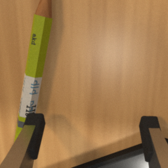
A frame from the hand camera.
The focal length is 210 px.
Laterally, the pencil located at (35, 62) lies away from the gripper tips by 28 millimetres to the left.
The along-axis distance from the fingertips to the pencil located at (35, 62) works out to 13 millimetres.
